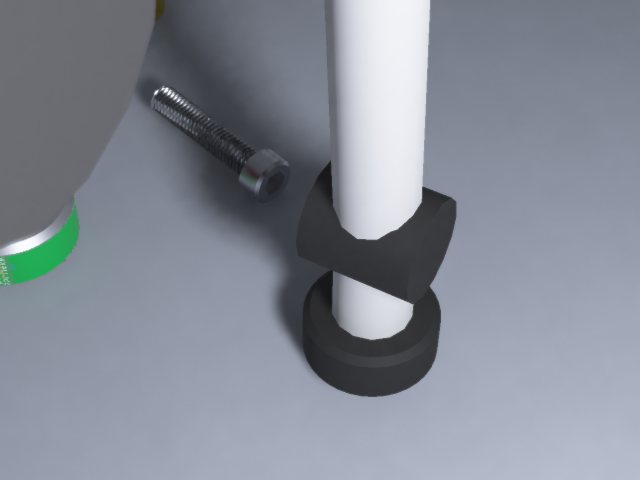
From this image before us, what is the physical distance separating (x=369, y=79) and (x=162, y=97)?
0.33 meters

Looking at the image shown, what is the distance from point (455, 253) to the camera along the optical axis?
0.80 meters

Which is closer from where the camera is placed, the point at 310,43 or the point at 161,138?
the point at 161,138

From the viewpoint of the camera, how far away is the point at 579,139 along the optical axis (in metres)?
0.88

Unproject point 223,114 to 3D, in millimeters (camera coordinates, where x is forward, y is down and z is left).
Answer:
(889, -86, 66)

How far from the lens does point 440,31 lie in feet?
3.12

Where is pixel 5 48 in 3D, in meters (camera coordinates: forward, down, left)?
(0.167, -0.025, 0.040)

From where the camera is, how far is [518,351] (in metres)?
0.75

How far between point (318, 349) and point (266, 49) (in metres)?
0.30

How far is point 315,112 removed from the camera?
0.89 m

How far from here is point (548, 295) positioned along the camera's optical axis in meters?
0.78

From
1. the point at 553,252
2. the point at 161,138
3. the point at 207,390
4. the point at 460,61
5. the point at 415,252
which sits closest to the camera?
the point at 415,252

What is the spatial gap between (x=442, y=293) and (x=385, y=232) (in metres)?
0.14

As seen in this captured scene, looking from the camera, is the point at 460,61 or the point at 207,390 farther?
the point at 460,61

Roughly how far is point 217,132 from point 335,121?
25.2cm

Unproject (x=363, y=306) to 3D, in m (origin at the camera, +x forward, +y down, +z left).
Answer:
(0.695, 0.035, -0.023)

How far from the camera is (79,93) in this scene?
0.19 m

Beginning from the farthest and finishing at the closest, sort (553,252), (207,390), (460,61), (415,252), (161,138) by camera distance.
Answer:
(460,61) > (161,138) > (553,252) > (207,390) > (415,252)

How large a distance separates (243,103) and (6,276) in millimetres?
216

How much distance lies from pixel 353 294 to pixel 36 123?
0.52m

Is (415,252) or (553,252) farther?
(553,252)

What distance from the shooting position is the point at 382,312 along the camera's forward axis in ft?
2.29

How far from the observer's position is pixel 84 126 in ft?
0.63
